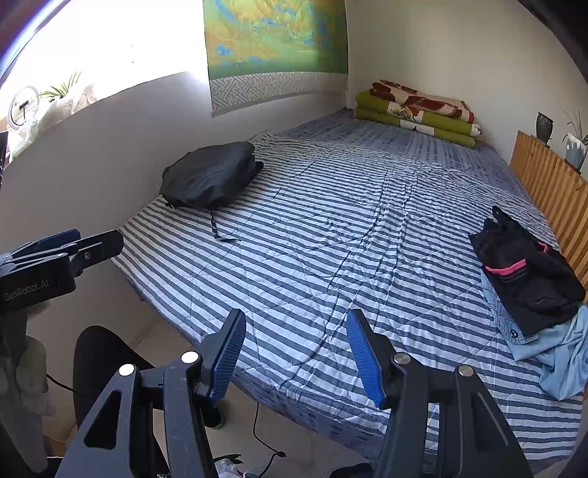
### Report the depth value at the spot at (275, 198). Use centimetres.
56.2 centimetres

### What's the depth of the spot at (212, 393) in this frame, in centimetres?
6.3 centimetres

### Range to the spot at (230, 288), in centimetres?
37.0 centimetres

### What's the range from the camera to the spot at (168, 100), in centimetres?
52.9 centimetres

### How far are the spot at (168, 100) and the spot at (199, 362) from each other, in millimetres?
793 millimetres

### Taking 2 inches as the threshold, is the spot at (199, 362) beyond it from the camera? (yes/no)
Yes

